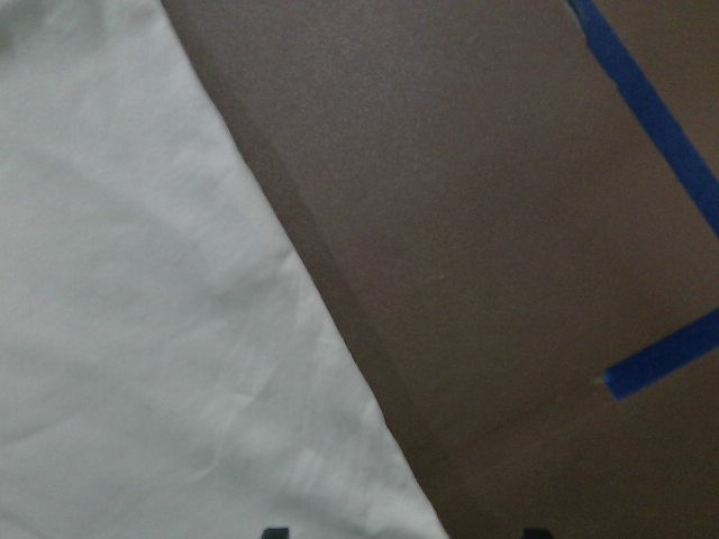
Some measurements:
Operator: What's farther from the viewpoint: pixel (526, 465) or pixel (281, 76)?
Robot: pixel (281, 76)
